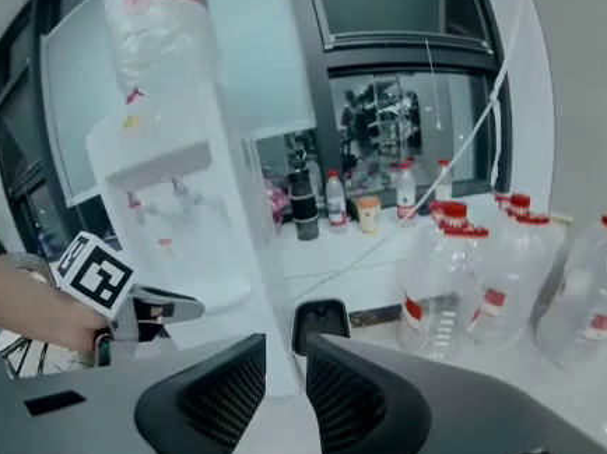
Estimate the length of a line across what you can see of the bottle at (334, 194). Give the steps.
Physical size: about 22.5 cm
Edges: (332, 169), (338, 232)
Size in pixels = sqrt((338 - 332)^2 + (232 - 169)^2) = 63 px
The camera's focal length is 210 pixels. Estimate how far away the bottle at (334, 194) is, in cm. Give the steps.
Depth = focal length * physical size / size in pixels = 210 * 22.5 / 63 = 75.0 cm
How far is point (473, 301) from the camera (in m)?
0.456
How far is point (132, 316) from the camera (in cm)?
19.4
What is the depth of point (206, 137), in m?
0.308
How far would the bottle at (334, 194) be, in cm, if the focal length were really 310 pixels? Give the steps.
Depth = focal length * physical size / size in pixels = 310 * 22.5 / 63 = 110.7 cm
